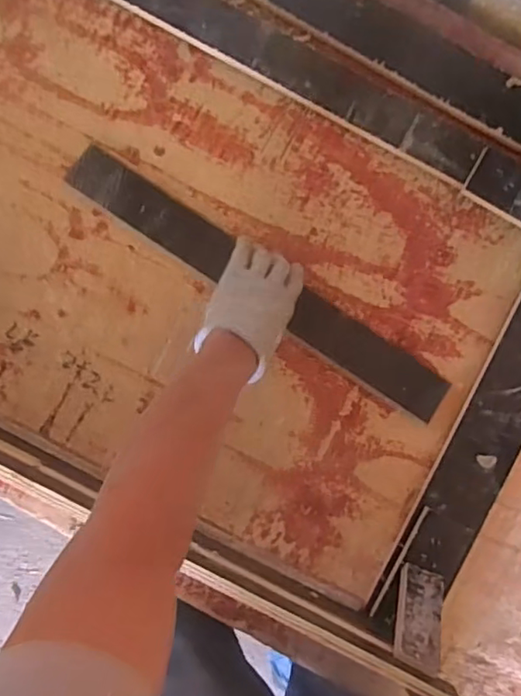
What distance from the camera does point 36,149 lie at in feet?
2.396

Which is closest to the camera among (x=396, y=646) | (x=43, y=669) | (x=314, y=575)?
(x=43, y=669)

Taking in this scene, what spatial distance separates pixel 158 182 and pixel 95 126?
10.4 cm

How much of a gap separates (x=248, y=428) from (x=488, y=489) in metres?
0.295

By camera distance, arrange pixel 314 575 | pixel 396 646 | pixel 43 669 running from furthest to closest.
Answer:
pixel 314 575, pixel 396 646, pixel 43 669

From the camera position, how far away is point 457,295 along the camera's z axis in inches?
28.86

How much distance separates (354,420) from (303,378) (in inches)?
3.21

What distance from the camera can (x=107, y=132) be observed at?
735 millimetres

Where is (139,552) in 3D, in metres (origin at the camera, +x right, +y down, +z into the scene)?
(-0.066, 0.112, 0.314)

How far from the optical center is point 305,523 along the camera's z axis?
2.310 feet

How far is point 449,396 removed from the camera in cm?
70.9

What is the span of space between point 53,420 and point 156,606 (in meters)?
0.467

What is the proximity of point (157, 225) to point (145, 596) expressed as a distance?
51.3 cm

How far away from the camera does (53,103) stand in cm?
73.7

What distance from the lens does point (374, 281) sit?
0.732 meters

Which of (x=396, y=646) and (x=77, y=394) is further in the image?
(x=77, y=394)

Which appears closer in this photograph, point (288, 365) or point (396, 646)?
point (396, 646)

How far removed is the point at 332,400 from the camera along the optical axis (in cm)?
71.7

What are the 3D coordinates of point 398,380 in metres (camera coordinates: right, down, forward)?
(0.169, 0.040, 0.714)

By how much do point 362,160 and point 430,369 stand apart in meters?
0.271

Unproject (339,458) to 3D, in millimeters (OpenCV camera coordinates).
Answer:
(97, 137, 711)

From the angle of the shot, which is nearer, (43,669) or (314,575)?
(43,669)

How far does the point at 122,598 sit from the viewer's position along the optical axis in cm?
28.9
